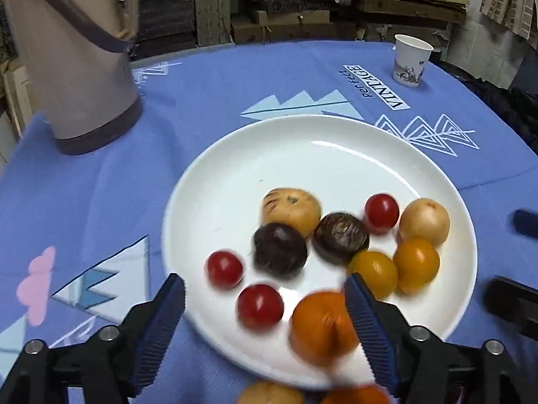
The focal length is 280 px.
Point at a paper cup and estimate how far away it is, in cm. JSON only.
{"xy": [413, 51], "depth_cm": 37.9}
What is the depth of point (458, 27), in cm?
115.4
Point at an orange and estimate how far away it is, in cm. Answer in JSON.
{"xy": [415, 257], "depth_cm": 17.5}
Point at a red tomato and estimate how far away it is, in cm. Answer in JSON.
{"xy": [224, 269], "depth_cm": 18.6}
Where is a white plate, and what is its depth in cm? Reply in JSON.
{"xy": [341, 160], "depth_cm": 28.4}
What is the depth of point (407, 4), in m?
1.00
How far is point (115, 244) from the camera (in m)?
0.24
